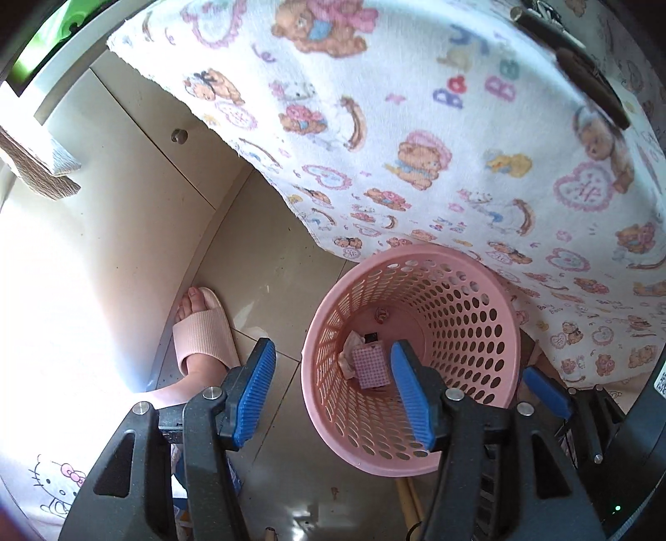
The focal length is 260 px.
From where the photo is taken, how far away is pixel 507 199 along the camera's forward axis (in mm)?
93

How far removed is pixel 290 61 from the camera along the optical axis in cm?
6.5

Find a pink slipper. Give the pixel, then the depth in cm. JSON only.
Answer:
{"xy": [204, 329], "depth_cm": 38.0}

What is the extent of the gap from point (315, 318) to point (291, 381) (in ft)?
0.834

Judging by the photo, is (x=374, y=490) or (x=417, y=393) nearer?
(x=417, y=393)

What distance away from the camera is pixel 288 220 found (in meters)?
0.468

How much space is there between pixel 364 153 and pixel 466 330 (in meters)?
0.298

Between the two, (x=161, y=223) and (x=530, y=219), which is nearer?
(x=530, y=219)

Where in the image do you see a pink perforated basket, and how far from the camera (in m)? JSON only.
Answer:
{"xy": [479, 325], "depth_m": 0.289}

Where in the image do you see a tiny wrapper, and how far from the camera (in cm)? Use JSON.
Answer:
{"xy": [381, 314], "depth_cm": 44.0}

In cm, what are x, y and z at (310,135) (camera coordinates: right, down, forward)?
(-1.1, -7.3, 11.6)

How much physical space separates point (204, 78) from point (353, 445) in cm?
31.4

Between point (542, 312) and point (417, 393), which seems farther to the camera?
point (542, 312)

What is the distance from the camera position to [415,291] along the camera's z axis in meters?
0.363

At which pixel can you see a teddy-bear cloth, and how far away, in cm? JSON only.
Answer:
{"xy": [416, 146], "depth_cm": 9.3}

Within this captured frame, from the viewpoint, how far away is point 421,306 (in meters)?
0.404

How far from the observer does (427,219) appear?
0.571 feet

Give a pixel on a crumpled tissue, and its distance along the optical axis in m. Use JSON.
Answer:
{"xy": [348, 354], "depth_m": 0.423}

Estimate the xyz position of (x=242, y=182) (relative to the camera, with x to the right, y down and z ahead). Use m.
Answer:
(-0.175, -0.187, 0.454)

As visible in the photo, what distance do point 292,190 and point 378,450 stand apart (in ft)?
0.942

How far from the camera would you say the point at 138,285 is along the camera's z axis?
0.289 m

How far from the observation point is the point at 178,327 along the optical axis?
0.387 metres

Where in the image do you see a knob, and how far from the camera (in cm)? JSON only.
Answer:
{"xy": [179, 135], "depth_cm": 23.7}
